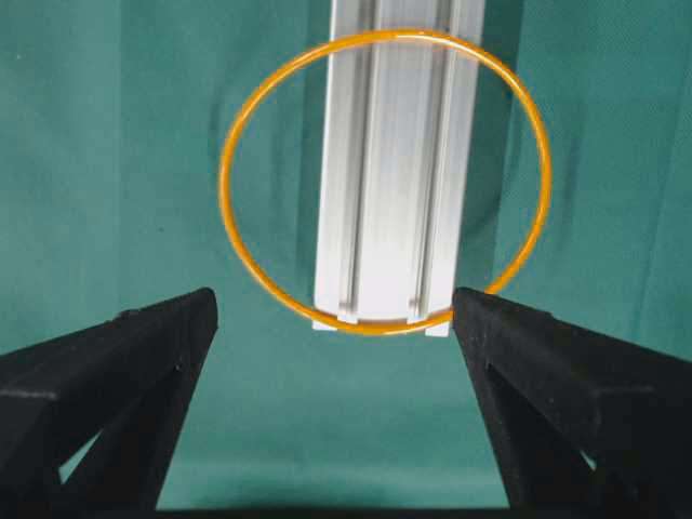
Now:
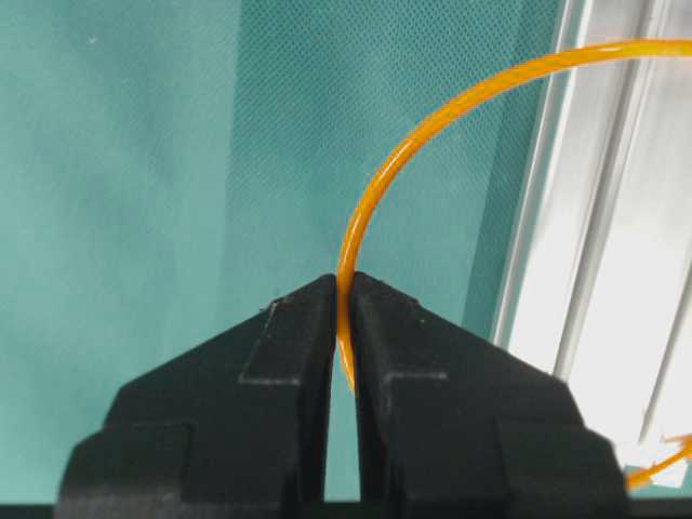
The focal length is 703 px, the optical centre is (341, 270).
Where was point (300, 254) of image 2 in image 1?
[178, 199]
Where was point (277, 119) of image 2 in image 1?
[151, 103]
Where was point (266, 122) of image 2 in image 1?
[144, 105]
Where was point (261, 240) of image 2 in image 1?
[149, 191]
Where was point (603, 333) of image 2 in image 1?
[382, 227]
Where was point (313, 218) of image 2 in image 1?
[184, 172]
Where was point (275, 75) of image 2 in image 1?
[147, 72]
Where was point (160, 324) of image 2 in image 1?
[81, 263]
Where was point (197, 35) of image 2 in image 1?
[90, 48]
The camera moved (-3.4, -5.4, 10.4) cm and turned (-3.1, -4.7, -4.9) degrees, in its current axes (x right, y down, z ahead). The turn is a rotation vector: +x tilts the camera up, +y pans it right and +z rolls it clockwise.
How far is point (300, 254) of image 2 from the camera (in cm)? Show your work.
In image 1: (178, 199)
Lens distortion: small
Corrected for the turn = (178, 199) rotated by (3.1, 4.7, 4.9) degrees = (245, 151)
Parallax in y = 151 - 254 = -103 px
Pixels from centre = 151 - 270 = -119 px
Depth = (focal length · move down - pixels from centre · move ahead) / parallax = (703 · (-5.4) - (-119) · 10.4) / (-103) = (-3796.2 - (-1237.6)) / (-103) = -2558.6 / (-103) = 24.8 cm
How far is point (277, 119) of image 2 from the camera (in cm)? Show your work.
In image 1: (151, 103)
Lens distortion: small
Corrected for the turn = (151, 103) rotated by (3.1, 4.7, 4.9) degrees = (226, 52)
Parallax in y = 52 - 119 = -67 px
Pixels from centre = 52 - 270 = -218 px
Depth = (focal length · move down - pixels from centre · move ahead) / parallax = (703 · (-5.4) - (-218) · 10.4) / (-67) = (-3796.2 - (-2267.2)) / (-67) = -1529 / (-67) = 22.8 cm
